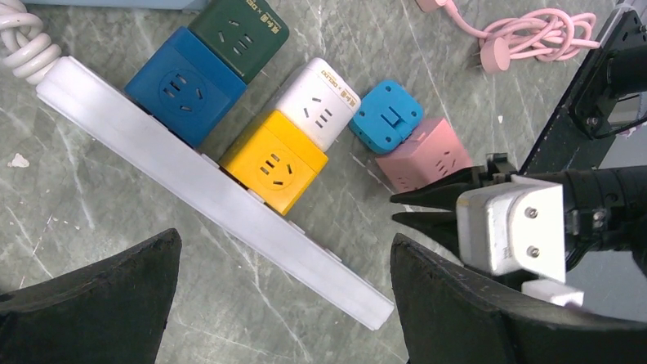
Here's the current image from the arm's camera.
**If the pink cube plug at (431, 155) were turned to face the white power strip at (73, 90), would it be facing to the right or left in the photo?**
left

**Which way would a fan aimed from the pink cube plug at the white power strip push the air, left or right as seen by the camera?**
left

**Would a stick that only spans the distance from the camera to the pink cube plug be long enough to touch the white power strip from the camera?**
yes

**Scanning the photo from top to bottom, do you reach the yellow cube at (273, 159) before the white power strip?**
no

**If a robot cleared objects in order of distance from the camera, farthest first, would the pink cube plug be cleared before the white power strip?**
yes

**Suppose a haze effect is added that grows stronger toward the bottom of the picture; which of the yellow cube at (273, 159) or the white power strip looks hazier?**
the yellow cube

